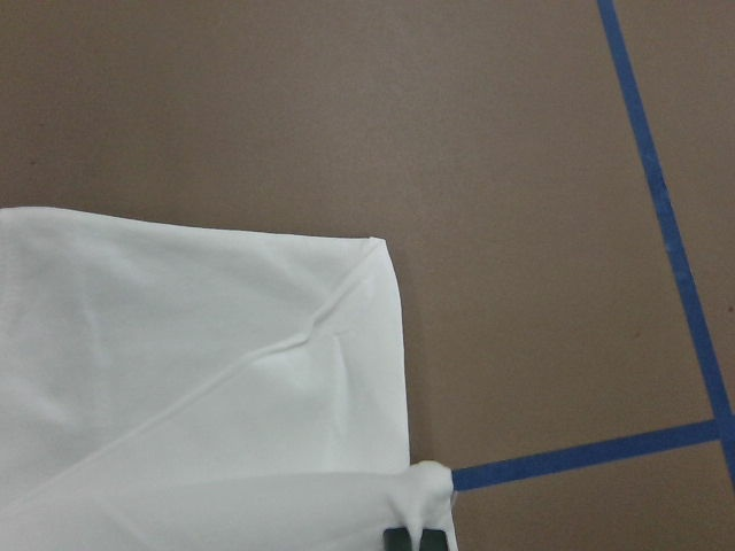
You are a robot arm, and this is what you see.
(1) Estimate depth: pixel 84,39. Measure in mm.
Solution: Maybe 284 mm.
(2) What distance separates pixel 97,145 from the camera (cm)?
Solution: Approximately 27.2 cm.
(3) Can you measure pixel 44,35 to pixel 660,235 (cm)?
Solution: They're about 34.8 cm apart.
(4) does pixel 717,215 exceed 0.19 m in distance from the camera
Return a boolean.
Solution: True
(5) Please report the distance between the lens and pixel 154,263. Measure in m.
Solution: Depth: 0.260 m.
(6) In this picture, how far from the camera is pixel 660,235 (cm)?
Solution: Estimated at 28.4 cm.
